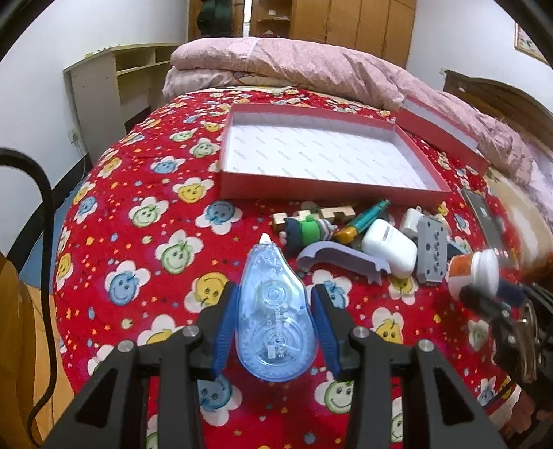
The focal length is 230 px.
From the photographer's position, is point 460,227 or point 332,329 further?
point 460,227

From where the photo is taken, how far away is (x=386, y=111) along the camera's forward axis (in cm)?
58.3

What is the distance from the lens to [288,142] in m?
0.288

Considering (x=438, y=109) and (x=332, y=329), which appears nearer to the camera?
(x=332, y=329)

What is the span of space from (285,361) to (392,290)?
4.79 inches

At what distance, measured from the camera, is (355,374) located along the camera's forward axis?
2.41 inches

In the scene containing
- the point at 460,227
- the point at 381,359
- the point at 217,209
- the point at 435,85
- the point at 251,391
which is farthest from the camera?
the point at 435,85

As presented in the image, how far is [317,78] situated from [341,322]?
820mm

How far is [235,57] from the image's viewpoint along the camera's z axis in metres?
0.618

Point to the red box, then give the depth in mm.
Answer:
(334,187), 204 mm

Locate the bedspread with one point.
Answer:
(144, 216)

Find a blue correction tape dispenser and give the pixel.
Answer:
(275,311)

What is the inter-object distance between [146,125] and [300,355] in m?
0.432

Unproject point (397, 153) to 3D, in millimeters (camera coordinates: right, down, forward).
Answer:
(203, -120, 323)

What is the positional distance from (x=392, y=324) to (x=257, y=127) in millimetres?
298

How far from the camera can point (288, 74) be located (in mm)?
660

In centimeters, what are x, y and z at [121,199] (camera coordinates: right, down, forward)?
(-16.4, -2.8, 19.6)

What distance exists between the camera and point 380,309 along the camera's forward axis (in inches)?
6.09

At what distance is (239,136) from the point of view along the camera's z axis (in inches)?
11.32

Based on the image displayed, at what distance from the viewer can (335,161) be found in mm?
273
